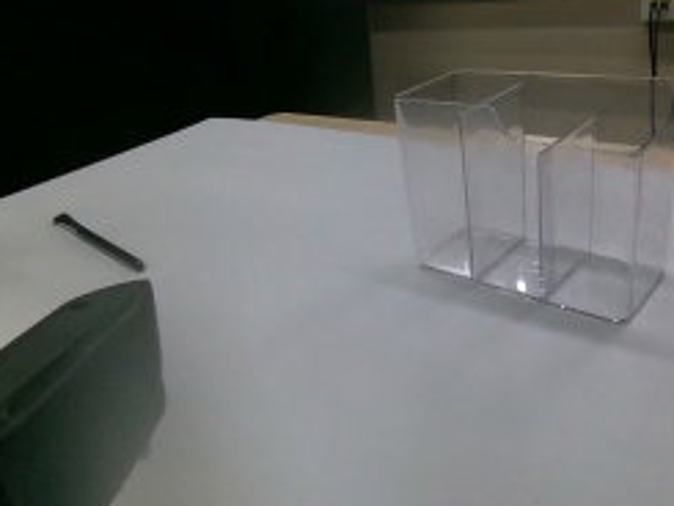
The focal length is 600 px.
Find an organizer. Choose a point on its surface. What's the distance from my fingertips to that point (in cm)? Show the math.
Where the fingertips would meet: at (442, 294), depth: about 11.2 cm
Organizer: at (535, 149), depth: about 26.6 cm
Forward = object depth - fingertip depth = 26.6 - 11.2 = 15.4 cm
Right of the fingertips: about 5.3 cm
Down from the fingertips: about -5.6 cm
Total distance = sqrt(forward^2 + right^2 + down^2) = sqrt(15.4^2 + 5.3^2 + (-5.6)^2) = 17.2 cm
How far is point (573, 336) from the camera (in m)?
0.278
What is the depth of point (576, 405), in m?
0.239
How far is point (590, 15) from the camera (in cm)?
142.3
